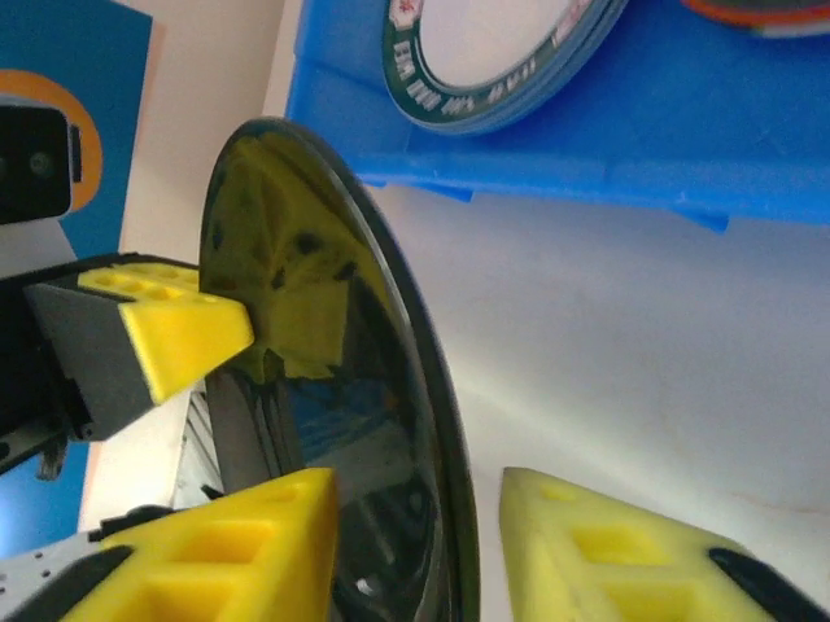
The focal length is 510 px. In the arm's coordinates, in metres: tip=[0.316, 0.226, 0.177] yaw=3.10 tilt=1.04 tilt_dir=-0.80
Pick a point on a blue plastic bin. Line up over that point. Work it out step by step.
Blue plastic bin: pixel (695, 117)
Going straight down, the gripper lands at: (745, 445)
Gap right in the picture ~ -0.005 m
Gap up in the picture ~ 0.137 m
Picture right, in the arm's axes = (cos(yaw), sin(yaw)) = (cos(3.10), sin(3.10)) = (-0.999, 0.042)
Picture up, in the arm's axes = (-sin(yaw), cos(yaw)) = (-0.042, -0.999)
Move = gap right * picture right + gap up * picture up = -0.005 * (-0.999, 0.042) + 0.137 * (-0.042, -0.999) = (-0.001, -0.137) m
Target = tip + move = (0.316, 0.226) + (-0.001, -0.137) = (0.315, 0.089) m
Length of the move = sqrt((-0.001)**2 + (-0.137)**2) = 0.137 m
Lined up already (within 0.02 m)? 0.137 >= 0.02, so no
